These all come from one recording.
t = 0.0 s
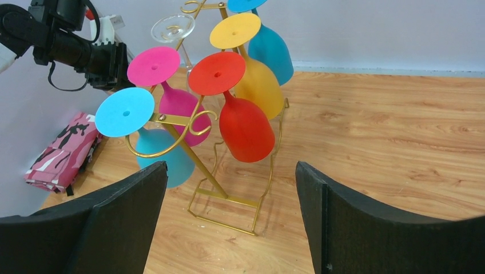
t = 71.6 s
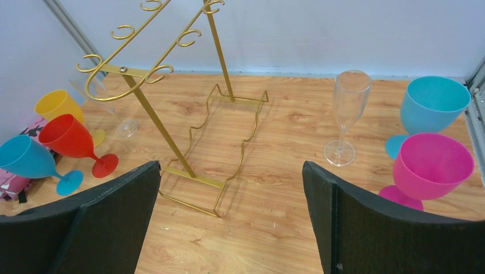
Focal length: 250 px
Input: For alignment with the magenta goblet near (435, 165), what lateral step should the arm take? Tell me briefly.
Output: Roughly 308 millimeters to the right.
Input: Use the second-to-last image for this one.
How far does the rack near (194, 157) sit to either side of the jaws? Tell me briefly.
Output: 64 millimeters to the left to line up with the rack near (194, 157).
